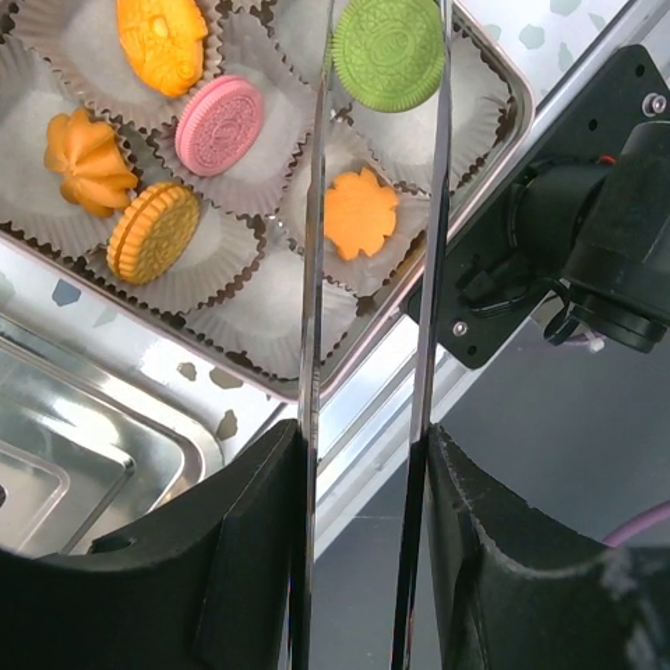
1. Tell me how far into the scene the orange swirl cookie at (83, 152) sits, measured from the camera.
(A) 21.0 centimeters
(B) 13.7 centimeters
A
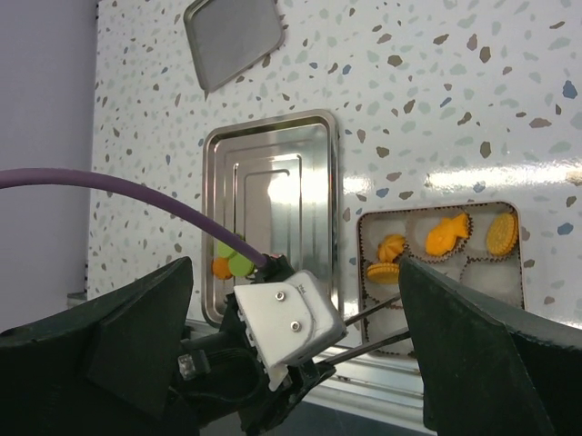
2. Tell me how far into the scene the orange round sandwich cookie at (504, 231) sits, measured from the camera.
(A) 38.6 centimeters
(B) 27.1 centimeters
A
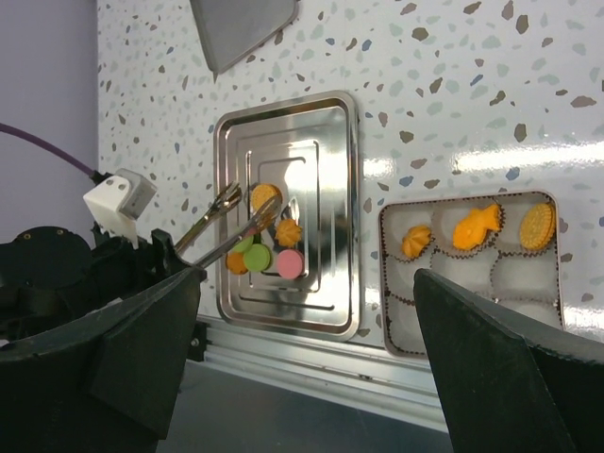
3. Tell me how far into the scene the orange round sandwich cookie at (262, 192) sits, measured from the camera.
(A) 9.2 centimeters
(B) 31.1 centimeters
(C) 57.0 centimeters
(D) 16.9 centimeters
C
